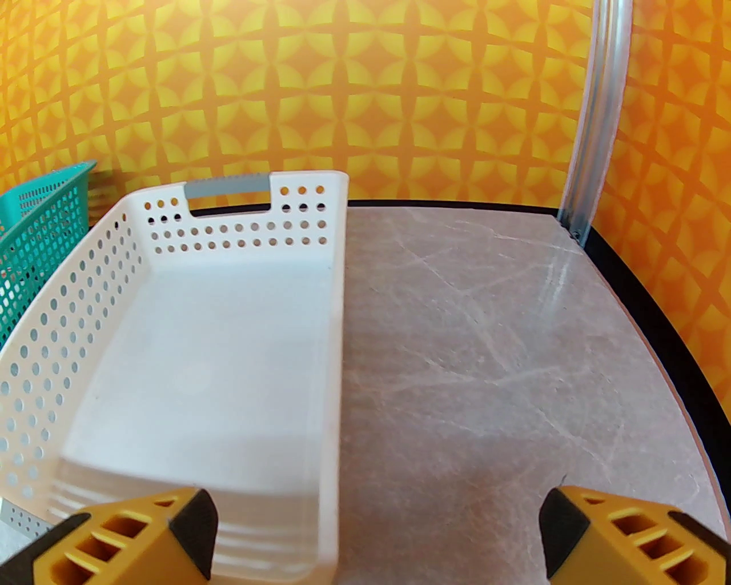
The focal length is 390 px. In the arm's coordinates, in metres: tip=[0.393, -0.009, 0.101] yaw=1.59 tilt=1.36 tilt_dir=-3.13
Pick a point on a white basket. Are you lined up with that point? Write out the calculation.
White basket: pixel (179, 352)
Spot straight below the gripper: (368, 574)
Error right in the picture ≈ -0.138 m
Error up in the picture ≈ 0.138 m
Picture right, in the arm's axes = (cos(yaw), sin(yaw)) = (cos(1.59), sin(1.59)) = (-0.019, 1.000)
Picture up, in the arm's axes = (-sin(yaw), cos(yaw)) = (-1.000, -0.019)
Move = error right * picture right + error up * picture up = -0.138 * (-0.019, 1.000) + 0.138 * (-1.000, -0.019) = (-0.135, -0.141) m
New position = tip + move = (0.393, -0.009) + (-0.135, -0.141) = (0.258, -0.150) m
Length of the move = sqrt((-0.135)^2 + (-0.141)^2) = 0.195 m
Lined up (within 0.02 m)? 0.195 >= 0.02, so no
